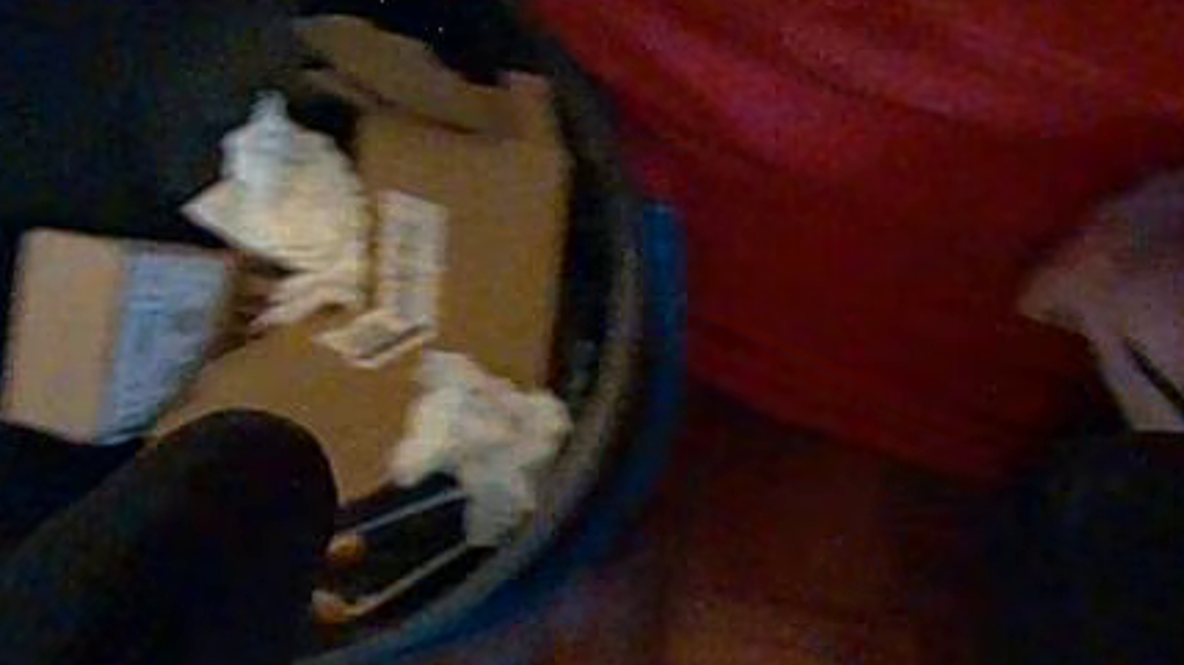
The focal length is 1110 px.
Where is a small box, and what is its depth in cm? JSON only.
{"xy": [114, 315], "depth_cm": 46.6}
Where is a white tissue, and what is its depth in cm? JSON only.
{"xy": [481, 431], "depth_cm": 43.4}
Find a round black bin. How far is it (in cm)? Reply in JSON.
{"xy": [70, 86], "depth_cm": 45.4}
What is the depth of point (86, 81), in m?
0.46
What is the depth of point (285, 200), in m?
0.53
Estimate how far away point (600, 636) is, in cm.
63.7
